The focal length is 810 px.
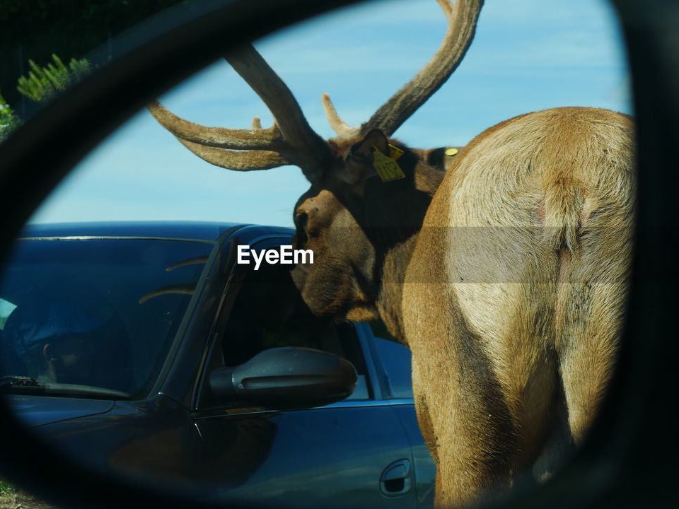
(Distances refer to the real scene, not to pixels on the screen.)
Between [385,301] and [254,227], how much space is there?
20.5 inches

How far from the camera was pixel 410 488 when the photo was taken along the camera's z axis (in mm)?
2972

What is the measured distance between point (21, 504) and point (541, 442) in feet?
8.97

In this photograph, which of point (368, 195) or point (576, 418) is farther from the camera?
point (368, 195)

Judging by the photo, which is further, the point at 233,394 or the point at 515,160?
the point at 233,394

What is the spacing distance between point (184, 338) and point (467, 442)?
1014mm

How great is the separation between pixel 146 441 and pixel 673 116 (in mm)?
1795

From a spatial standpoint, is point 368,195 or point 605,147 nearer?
point 605,147

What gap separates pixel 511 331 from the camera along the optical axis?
2132 millimetres

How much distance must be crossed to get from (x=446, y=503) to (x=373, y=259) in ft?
2.60

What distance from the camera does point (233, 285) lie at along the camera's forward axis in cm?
282

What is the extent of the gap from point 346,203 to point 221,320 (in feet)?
2.07

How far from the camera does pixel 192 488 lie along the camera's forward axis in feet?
7.83

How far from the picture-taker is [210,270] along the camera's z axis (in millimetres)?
2896

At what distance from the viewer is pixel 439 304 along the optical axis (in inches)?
93.1

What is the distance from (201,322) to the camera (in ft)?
9.09

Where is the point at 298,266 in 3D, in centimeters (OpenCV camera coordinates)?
(-14, 4, 281)

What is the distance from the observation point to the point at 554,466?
1.84 metres

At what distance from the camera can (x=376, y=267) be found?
266cm

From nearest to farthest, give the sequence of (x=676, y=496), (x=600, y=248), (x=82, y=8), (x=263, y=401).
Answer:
1. (x=676, y=496)
2. (x=600, y=248)
3. (x=263, y=401)
4. (x=82, y=8)

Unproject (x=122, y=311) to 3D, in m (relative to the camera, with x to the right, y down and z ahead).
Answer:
(-0.77, 0.20, 2.90)

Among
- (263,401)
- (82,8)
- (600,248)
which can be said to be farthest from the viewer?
(82,8)

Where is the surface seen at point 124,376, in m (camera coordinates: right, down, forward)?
(-0.72, 0.41, 2.74)
